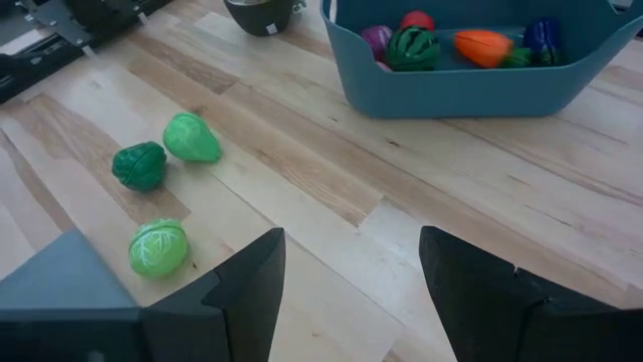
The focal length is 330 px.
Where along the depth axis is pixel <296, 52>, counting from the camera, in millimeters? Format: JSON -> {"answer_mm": 463}
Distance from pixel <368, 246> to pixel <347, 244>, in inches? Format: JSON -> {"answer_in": 0.7}
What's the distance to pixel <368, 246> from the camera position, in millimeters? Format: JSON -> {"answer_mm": 290}
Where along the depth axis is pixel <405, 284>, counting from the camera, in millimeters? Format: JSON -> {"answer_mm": 268}
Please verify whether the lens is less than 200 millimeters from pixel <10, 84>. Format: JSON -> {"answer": false}
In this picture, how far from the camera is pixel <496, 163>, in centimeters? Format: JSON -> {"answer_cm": 32.0}
